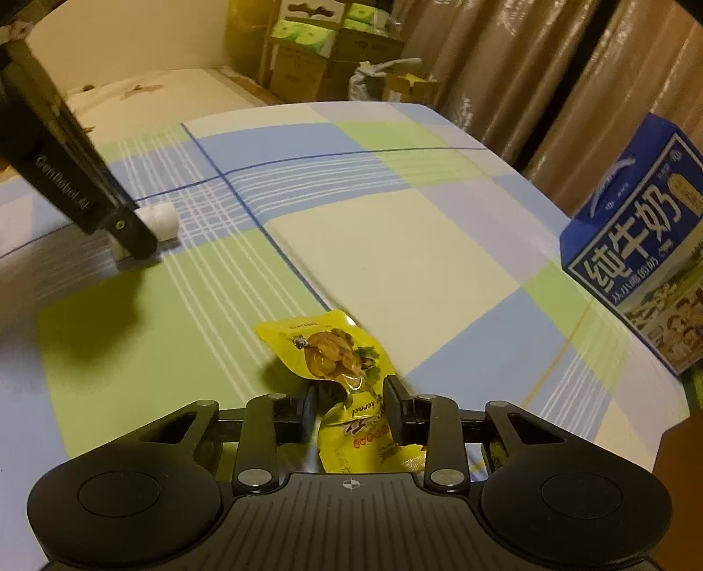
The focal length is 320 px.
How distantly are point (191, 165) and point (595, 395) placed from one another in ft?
1.324

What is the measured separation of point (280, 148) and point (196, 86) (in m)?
1.162

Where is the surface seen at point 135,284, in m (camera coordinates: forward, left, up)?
(0.164, 0.126, 0.011)

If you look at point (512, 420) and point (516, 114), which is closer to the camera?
point (512, 420)

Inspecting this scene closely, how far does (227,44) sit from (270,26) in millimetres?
356

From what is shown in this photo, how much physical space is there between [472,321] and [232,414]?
0.186 metres

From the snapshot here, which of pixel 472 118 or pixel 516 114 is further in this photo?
pixel 472 118

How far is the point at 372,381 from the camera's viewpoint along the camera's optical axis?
0.451 feet

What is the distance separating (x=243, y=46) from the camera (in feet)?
3.564

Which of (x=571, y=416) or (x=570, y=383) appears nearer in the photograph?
(x=571, y=416)

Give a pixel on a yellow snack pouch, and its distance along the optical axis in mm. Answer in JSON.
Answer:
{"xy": [338, 355], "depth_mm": 134}

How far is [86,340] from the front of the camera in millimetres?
134

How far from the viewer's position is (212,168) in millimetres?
247

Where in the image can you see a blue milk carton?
[645,245]

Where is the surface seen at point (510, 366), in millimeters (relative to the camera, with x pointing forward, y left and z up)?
(212, -114, -44)

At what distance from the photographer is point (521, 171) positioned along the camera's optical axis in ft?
3.983

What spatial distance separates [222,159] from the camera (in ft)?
0.851

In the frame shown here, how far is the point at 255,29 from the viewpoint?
0.988 meters

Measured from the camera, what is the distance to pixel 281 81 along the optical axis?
99.1 centimetres
